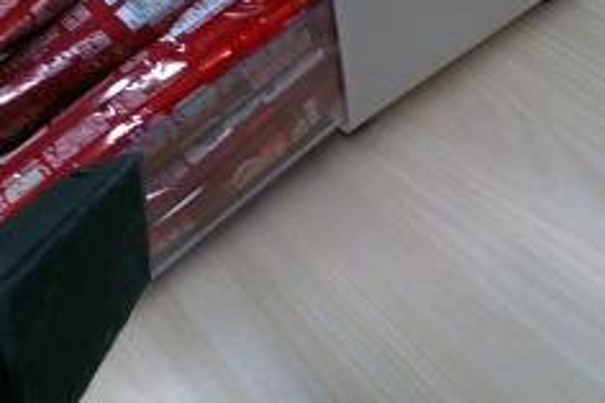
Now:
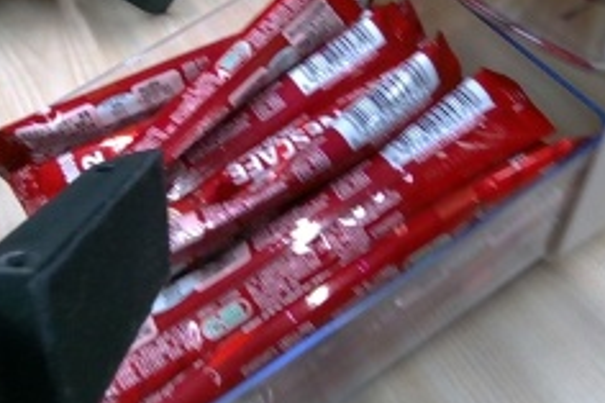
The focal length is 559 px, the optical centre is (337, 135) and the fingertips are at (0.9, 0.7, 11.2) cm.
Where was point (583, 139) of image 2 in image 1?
out of view
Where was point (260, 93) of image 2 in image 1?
[68, 9]
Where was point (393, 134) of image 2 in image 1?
[172, 17]
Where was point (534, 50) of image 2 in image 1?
out of view
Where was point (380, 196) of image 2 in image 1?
[158, 65]
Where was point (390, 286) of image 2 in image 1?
[159, 127]
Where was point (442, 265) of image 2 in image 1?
[218, 119]
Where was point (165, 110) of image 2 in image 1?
out of view
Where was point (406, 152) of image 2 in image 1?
[179, 27]
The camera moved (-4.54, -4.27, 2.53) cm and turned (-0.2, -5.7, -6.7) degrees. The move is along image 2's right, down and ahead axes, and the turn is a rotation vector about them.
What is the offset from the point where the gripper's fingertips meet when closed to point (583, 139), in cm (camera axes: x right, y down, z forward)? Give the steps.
Same point in image 1: out of view, so can't triangulate
Depth ≈ 13.8 cm
Right of the camera = (x − centre x) × depth ÷ focal length = (583 − 337) × 13.8 ÷ 559 = 6.1 cm
Down from the camera = (y − centre y) × depth ÷ focal length = (139 − 135) × 13.8 ÷ 559 = 0.1 cm
Offset = (right, down, depth) − fingertips = (6.1, 0.1, 13.8) − (0.9, 0.7, 11.2) = (5.2, -0.6, 2.6) cm
If I closed now, would that point be between the fingertips? no
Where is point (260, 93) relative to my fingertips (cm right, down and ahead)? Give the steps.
Same point in image 1: (68, 9)
Lens distortion: small
Without the rotation = (68, 9) rotated by (0.2, 5.7, 6.7) degrees = (149, -14)
Parallax in x = 149 − 260 = -111 px
Pixels from centre = 149 − 337 = -188 px
Depth = (focal length × move right − pixels from centre × move ahead) ÷ parallax = (559 × (-4.54) − (-188) × 2.53) ÷ (-111) = (-2537.86 − (-475.64)) ÷ (-111) = -2062.22 ÷ (-111) = 18.6 cm
Right of the camera = (x − centre x) × depth ÷ focal length = (260 − 337) × 18.6 ÷ 559 = -2.6 cm
Down from the camera = (y − centre y) × depth ÷ focal length = (93 − 135) × 18.6 ÷ 559 = -1.4 cm
Offset = (right, down, depth) − fingertips = (-2.6, -1.4, 18.6) − (0.9, 0.7, 11.2) = (-3.5, -2.1, 7.4) cm
If I closed now, would that point be between the fingertips? no
